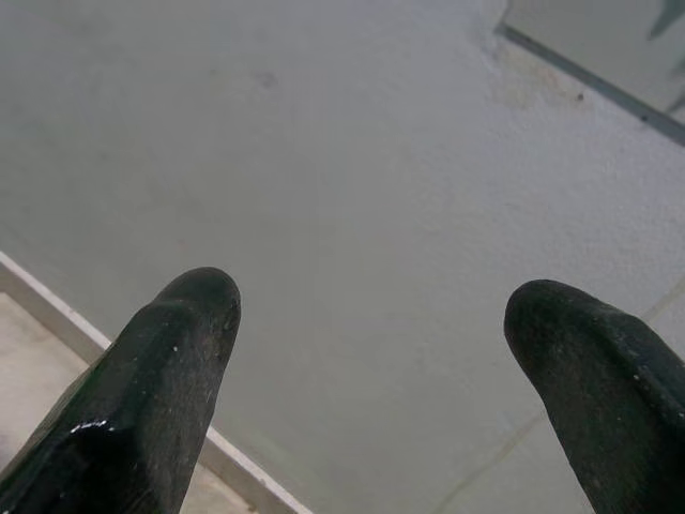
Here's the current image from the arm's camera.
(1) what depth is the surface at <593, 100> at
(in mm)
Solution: The camera is 353 millimeters from the surface at <593, 100>.
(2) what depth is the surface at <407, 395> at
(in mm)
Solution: The camera is 543 millimeters from the surface at <407, 395>.
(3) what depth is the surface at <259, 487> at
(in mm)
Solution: The camera is 749 millimeters from the surface at <259, 487>.
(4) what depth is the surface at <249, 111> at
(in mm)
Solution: The camera is 492 millimeters from the surface at <249, 111>.
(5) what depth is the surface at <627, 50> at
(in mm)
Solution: The camera is 331 millimeters from the surface at <627, 50>.
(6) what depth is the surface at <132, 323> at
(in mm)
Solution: The camera is 72 millimeters from the surface at <132, 323>.
